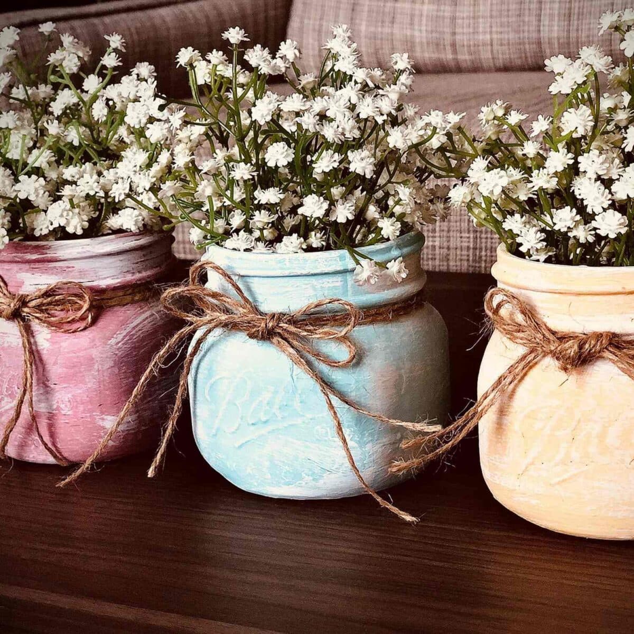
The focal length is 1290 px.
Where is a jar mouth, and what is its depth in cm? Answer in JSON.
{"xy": [310, 258], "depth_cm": 49.1}
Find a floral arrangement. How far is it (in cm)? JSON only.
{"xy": [307, 152], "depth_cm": 50.6}
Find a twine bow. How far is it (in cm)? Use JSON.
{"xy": [270, 331], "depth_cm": 49.7}
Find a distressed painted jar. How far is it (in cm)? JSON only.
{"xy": [289, 405], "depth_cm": 50.6}
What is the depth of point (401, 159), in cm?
51.8
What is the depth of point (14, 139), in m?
0.541
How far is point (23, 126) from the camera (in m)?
0.551
